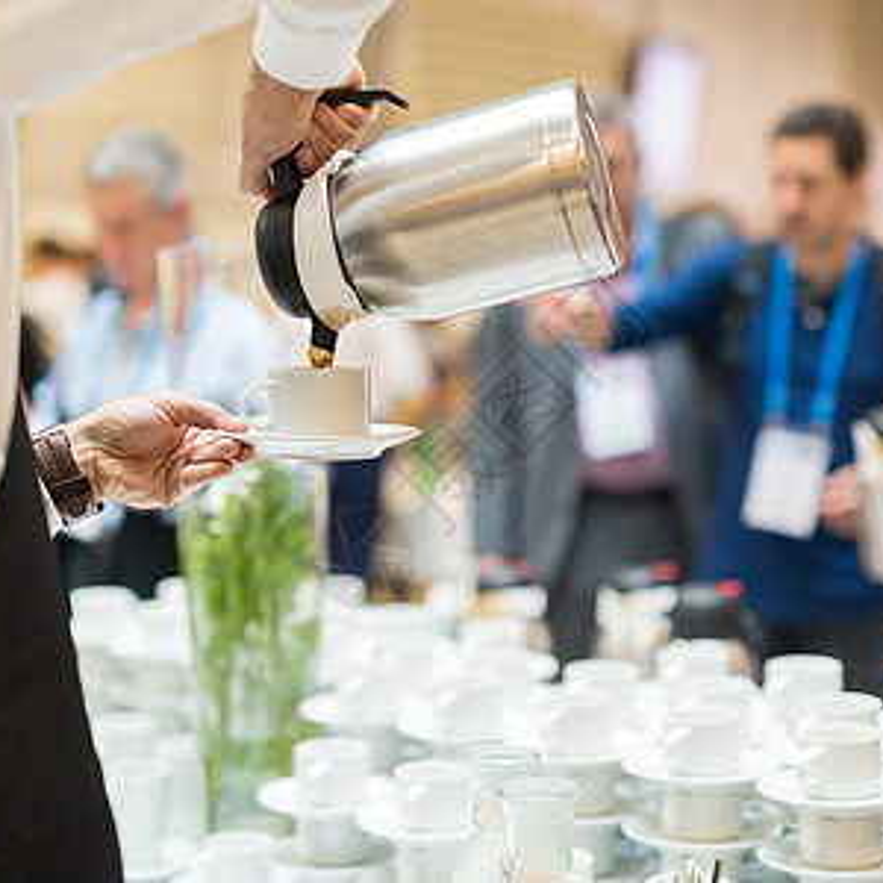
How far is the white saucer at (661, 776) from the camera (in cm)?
133.9
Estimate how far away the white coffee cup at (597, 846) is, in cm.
135.9
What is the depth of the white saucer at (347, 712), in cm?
162.0
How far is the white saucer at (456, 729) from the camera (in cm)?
152.6
